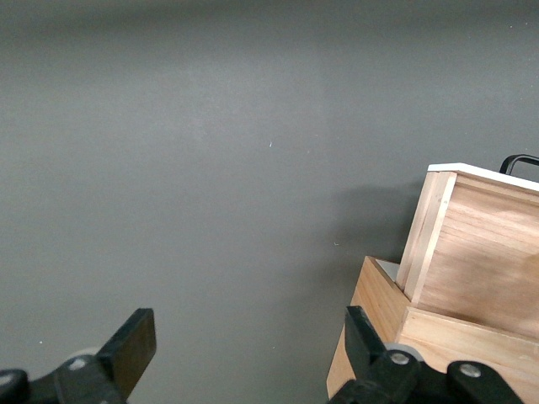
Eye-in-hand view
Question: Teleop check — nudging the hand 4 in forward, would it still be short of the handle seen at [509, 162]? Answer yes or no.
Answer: Yes.

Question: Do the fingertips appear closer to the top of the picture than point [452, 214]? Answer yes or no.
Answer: No.

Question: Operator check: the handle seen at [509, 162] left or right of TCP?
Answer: Right.

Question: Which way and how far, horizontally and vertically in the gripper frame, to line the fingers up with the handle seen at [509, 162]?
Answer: 11.8 in right, 3.7 in up.

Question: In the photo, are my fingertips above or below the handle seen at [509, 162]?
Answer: Below.

